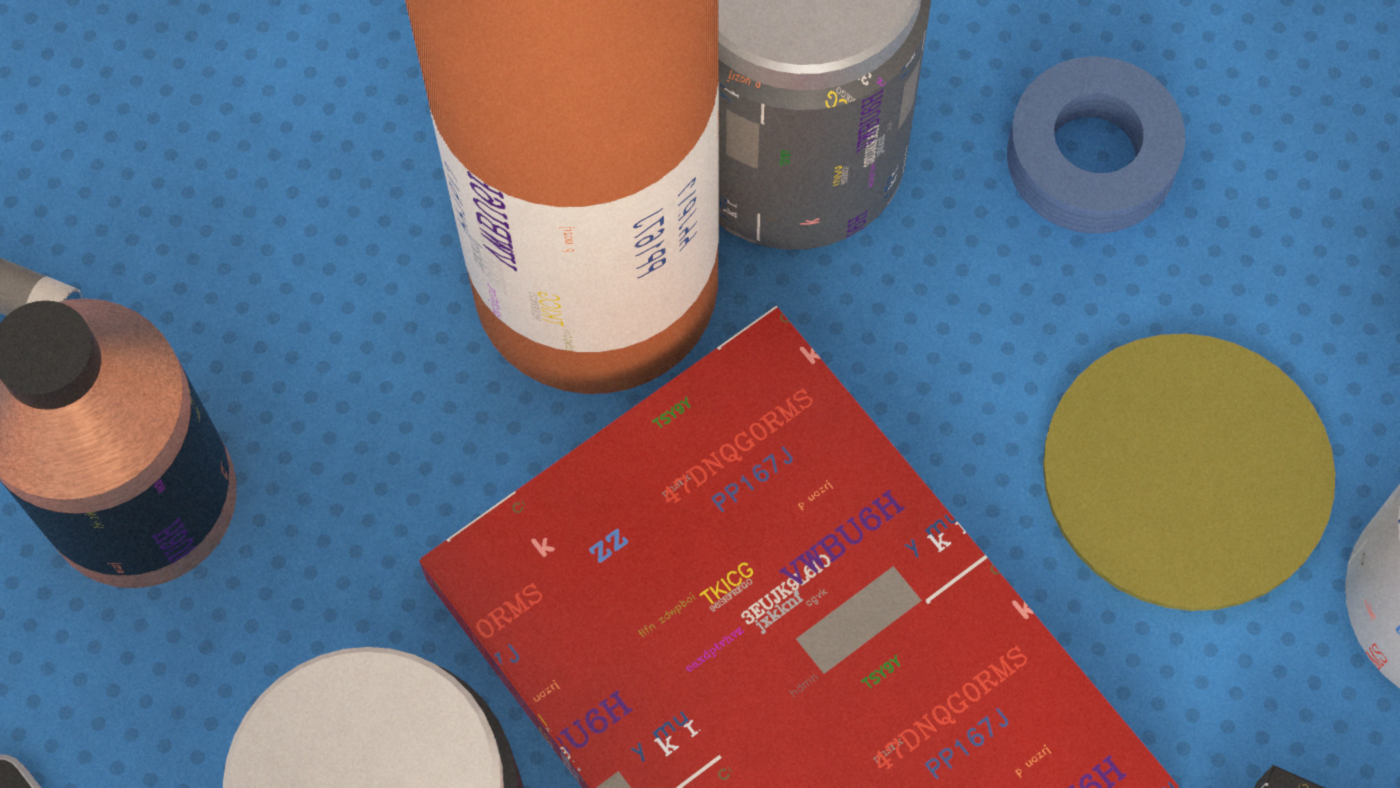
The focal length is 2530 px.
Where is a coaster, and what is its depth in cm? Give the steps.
Location: (1189, 472)
Opposite edges: (1058, 407), (1320, 538)
Apparent span = sqrt((1320 - 1058)**2 + (538 - 407)**2) = 293 px
Actual span ~ 10.0 cm
Distance from the camera = focal length * actual span / apparent span = 2530 * 10.0 / 293 = 86.3 cm
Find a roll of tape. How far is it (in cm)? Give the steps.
Location: (1111, 102)
Opposite edges: (1067, 228), (1122, 61)
Apparent span = sqrt((1122 - 1067)**2 + (228 - 61)**2) = 176 px
Actual span ~ 6.5 cm
Distance from the camera = focal length * actual span / apparent span = 2530 * 6.5 / 176 = 93.4 cm
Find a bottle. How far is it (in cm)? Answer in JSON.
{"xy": [110, 443], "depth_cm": 77.1}
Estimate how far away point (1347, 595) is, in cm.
85.5
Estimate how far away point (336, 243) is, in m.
0.912
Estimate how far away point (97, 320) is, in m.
0.781
